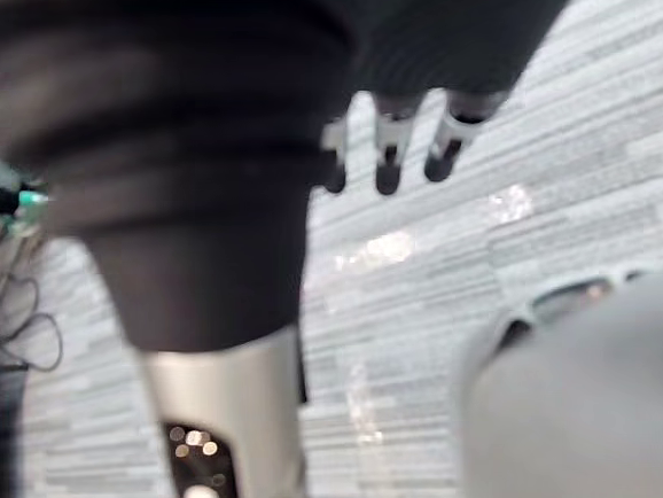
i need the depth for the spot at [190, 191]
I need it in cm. About 4.3 cm from the camera.
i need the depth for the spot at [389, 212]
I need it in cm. About 63.0 cm from the camera.
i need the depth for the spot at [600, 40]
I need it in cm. About 52.5 cm from the camera.
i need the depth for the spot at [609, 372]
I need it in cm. About 16.5 cm from the camera.
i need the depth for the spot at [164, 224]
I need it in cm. About 4.3 cm from the camera.
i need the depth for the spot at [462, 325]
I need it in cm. About 52.6 cm from the camera.
